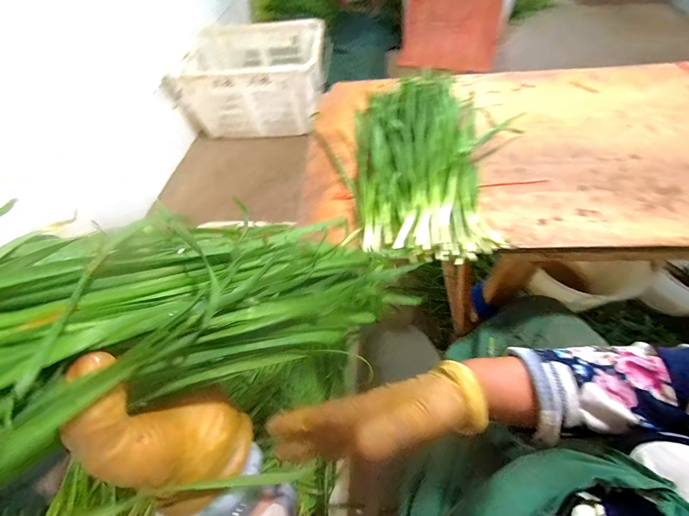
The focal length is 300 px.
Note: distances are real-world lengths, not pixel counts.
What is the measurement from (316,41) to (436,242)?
1.540 meters

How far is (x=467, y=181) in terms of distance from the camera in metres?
0.444

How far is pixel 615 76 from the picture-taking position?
616mm

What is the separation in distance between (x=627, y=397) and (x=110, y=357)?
1.220 ft

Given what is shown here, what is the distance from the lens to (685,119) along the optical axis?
0.526m

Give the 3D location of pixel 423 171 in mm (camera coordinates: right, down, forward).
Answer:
(117, -129, 444)

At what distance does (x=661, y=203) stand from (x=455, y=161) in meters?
0.301

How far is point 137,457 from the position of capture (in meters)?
0.153

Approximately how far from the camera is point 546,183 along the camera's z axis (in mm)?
473

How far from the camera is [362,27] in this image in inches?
77.06

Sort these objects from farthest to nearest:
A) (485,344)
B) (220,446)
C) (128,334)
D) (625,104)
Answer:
(625,104) > (485,344) > (220,446) > (128,334)

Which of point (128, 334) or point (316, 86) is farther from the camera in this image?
point (316, 86)

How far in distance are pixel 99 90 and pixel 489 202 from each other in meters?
1.645

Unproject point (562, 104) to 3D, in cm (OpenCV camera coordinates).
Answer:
(41.6, -29.3, 57.0)

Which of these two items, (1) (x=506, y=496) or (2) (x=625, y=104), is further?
(2) (x=625, y=104)

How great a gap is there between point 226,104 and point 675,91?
1.626 metres

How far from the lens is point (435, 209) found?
1.348 feet

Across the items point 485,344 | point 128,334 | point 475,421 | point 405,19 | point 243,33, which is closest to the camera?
point 128,334

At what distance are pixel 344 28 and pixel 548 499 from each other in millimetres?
2572

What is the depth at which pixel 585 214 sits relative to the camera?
437 mm

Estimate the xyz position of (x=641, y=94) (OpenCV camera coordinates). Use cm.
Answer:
(58.0, -32.0, 58.3)

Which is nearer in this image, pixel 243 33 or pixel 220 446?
pixel 220 446

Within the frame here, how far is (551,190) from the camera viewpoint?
467mm
